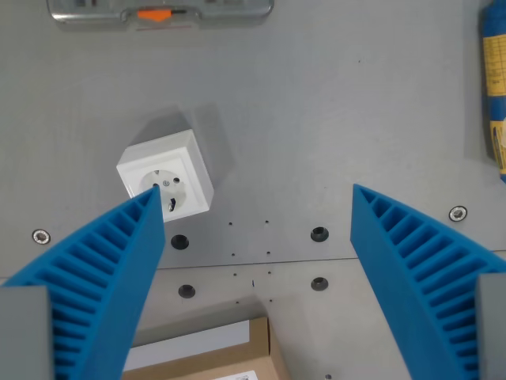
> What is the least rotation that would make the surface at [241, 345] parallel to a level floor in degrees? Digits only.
89
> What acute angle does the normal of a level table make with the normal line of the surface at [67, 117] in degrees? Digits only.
0
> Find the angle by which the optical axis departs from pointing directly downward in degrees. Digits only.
25
